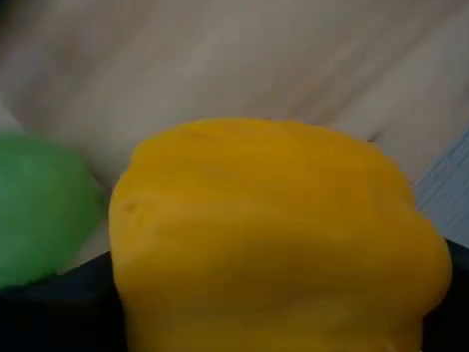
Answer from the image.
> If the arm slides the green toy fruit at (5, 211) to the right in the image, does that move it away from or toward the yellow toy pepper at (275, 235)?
toward
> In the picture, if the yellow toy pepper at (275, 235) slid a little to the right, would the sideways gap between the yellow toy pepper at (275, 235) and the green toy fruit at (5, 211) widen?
yes
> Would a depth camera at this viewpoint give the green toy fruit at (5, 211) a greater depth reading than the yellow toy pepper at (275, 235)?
yes
